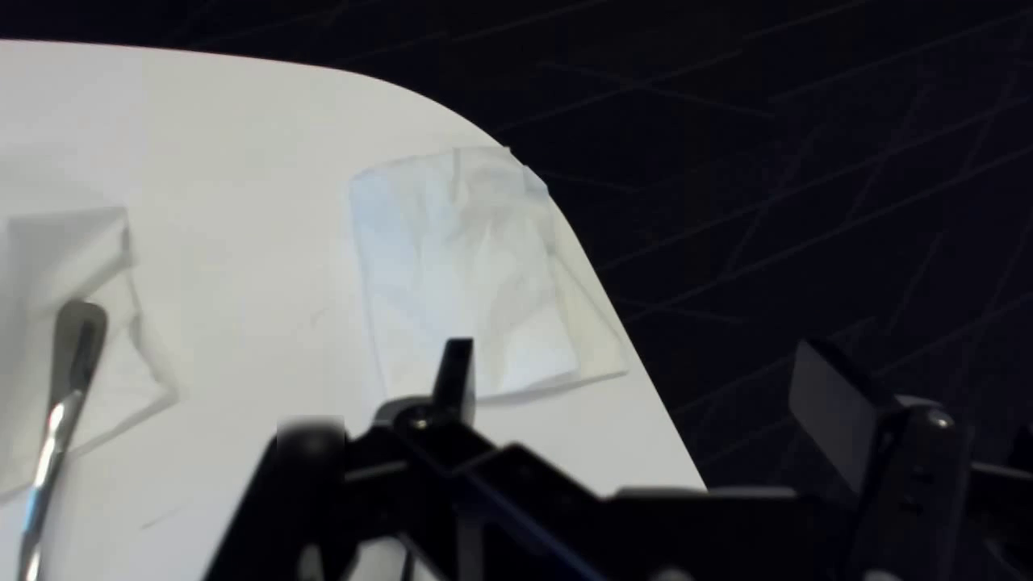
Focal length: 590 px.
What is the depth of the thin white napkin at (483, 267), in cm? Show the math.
Physical span ≈ 12.2 cm
Opposite edges: (464, 149), (505, 394)
Apparent span = √((505 − 464)² + (394 − 149)²) = 248 px
Depth = focal length × physical span / apparent span = 590 × 12.2 / 248 = 29.0 cm
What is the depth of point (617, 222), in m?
1.224
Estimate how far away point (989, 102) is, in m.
1.482
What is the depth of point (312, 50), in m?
1.144
